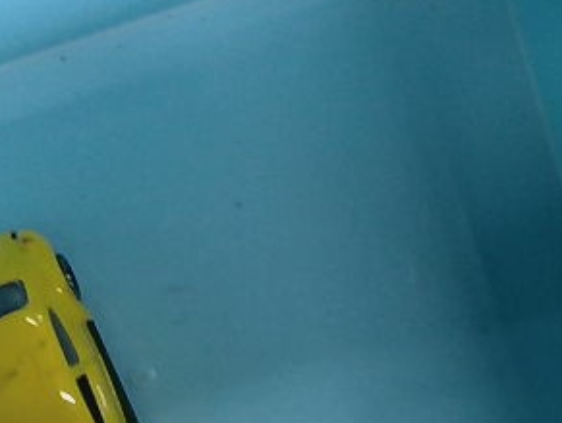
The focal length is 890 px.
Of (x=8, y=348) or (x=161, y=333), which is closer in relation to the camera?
(x=8, y=348)

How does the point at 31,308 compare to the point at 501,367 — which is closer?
the point at 31,308

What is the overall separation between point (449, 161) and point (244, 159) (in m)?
0.068

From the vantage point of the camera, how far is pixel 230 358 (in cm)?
29.2

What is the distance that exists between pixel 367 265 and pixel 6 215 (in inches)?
4.71

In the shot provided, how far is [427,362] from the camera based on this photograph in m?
0.298

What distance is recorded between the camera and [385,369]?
297 millimetres

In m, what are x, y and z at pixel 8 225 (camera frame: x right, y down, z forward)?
(-0.089, 0.004, 0.287)

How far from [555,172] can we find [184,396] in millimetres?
143

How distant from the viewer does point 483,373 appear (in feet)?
0.984

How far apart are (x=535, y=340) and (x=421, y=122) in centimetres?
8.2

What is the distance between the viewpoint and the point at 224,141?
0.294 metres

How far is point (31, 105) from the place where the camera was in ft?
0.950

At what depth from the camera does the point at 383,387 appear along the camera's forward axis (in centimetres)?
29.7

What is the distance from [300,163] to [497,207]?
0.220 feet

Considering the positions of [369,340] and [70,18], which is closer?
[70,18]

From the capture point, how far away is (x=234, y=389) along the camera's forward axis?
292 mm

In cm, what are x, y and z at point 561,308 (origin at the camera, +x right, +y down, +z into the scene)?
(9.3, 3.2, 30.1)

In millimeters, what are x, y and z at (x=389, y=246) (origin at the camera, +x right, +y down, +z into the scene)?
(36, 12, 298)

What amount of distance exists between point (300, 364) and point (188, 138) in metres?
0.083

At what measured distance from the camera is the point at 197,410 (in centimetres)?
29.1
